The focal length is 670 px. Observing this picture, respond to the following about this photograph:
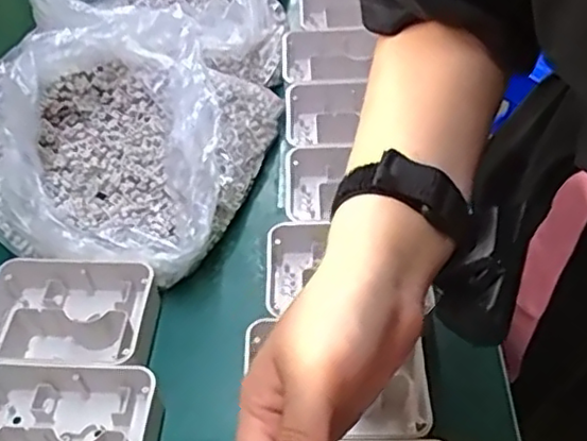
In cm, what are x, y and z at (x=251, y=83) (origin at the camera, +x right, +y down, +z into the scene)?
(-4.4, -13.6, 69.8)

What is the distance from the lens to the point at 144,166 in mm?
616

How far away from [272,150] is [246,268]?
0.144 metres

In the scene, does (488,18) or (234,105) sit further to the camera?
(234,105)

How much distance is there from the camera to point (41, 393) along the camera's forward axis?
0.480m

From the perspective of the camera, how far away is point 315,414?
0.786 ft

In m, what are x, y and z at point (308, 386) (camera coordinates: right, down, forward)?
(0.005, 0.062, 0.242)

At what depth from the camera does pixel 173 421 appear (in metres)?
0.475

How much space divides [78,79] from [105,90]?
0.093ft

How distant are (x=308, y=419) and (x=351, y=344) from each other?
3.2cm

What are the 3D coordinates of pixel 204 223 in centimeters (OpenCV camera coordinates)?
(-7.3, 0.4, 54.3)

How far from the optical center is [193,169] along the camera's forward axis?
55.9 cm

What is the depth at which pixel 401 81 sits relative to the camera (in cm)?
35.3

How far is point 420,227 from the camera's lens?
0.973 feet

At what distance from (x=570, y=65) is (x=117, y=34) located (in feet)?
1.490

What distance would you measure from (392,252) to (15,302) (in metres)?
0.384

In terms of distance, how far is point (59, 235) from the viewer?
522 mm

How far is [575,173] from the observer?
405mm

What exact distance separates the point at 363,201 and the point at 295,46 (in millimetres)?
494
